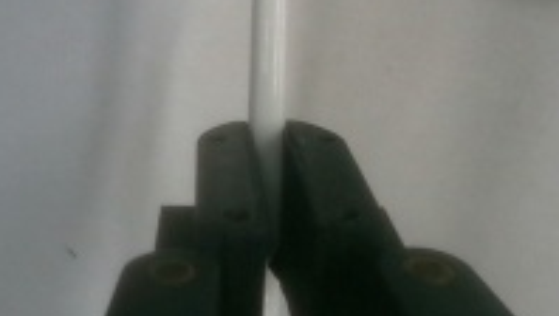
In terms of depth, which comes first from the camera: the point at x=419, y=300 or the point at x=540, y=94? the point at x=419, y=300
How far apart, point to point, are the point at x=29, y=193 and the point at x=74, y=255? 20 mm
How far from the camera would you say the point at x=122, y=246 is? 159 mm
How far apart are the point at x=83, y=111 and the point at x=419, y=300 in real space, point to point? 108 mm
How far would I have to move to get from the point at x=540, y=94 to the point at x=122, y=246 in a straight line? 129 mm
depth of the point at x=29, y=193 149 mm
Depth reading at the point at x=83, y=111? 150 mm
